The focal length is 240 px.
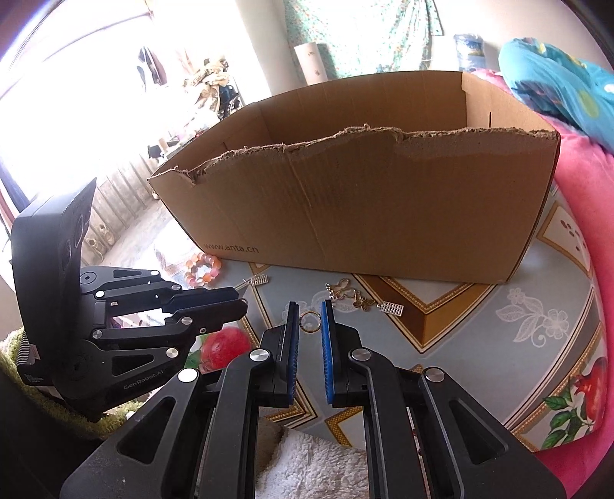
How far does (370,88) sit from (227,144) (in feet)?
0.765

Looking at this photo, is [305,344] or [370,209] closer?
[370,209]

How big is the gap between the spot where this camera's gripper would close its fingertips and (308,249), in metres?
0.076

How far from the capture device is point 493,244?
4.65 inches

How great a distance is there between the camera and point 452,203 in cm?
10.9

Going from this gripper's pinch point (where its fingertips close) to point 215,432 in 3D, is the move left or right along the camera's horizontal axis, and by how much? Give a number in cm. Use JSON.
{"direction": "left", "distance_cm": 2.7}

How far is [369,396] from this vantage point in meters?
0.063

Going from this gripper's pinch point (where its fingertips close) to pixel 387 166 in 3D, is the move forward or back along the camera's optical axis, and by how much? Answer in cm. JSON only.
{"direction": "back", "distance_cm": 2.2}

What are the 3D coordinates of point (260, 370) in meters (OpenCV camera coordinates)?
(-0.019, 0.043, 0.076)

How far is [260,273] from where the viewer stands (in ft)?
0.775

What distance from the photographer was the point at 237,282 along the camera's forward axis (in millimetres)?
237

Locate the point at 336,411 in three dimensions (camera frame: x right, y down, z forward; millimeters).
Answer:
(16, 106, 131)

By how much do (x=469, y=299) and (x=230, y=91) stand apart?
2513mm

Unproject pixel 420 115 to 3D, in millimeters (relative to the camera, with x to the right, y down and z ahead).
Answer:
(149, -190, 265)

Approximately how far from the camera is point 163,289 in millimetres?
147

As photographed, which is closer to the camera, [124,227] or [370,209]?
[370,209]

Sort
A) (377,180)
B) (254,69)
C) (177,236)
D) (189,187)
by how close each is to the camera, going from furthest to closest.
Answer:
(254,69) → (177,236) → (189,187) → (377,180)

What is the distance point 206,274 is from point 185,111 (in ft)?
7.541

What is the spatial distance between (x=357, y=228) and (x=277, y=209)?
0.058 meters

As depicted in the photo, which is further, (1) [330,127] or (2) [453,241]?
(1) [330,127]

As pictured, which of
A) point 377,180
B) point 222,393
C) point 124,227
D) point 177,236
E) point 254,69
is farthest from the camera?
point 124,227

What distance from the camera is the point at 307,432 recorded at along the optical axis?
12.5 cm

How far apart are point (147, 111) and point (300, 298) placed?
2.826 meters

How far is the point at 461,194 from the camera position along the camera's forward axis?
10.2cm

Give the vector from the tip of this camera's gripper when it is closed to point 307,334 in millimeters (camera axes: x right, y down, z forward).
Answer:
(-5, 28, 48)

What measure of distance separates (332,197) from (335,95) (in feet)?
0.857

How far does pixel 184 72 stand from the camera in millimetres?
1698
